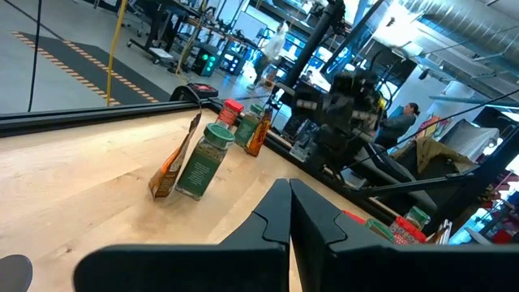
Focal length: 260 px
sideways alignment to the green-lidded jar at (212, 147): Left: 0.080 m
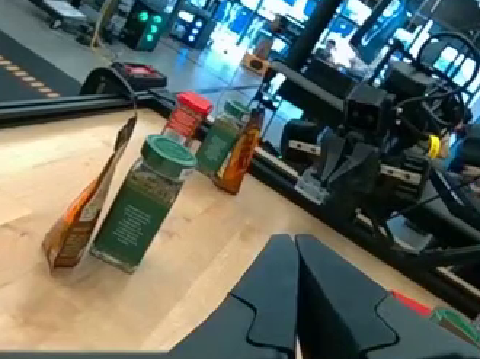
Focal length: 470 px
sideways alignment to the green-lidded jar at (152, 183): Left: 0.083 m
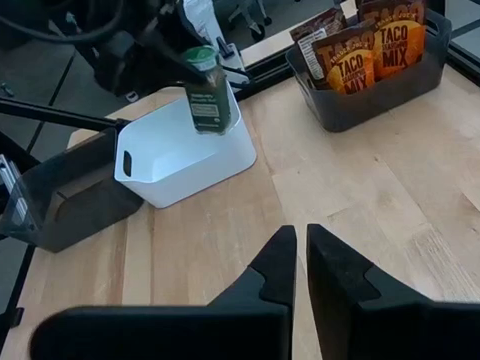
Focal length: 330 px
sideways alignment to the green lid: Left: 0.089 m
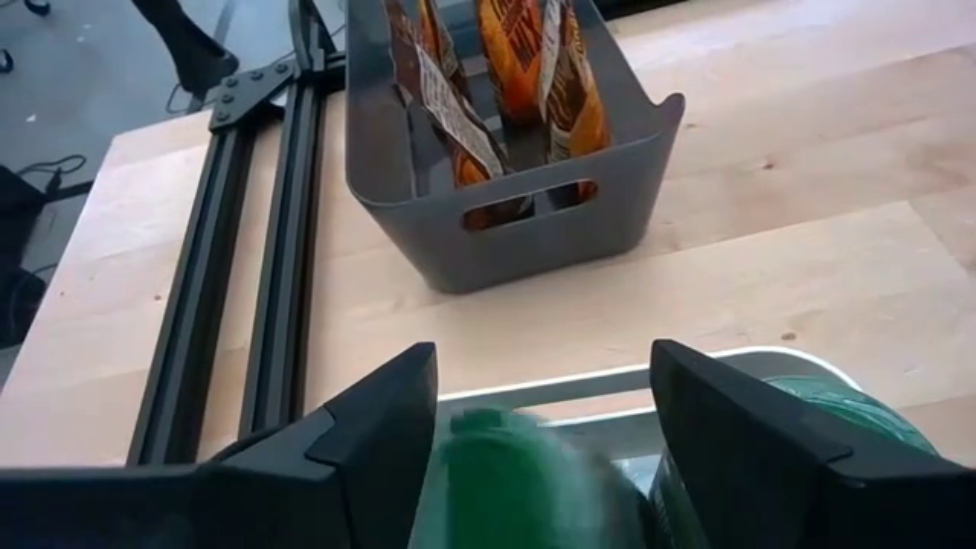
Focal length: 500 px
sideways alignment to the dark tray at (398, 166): Left: 0.068 m
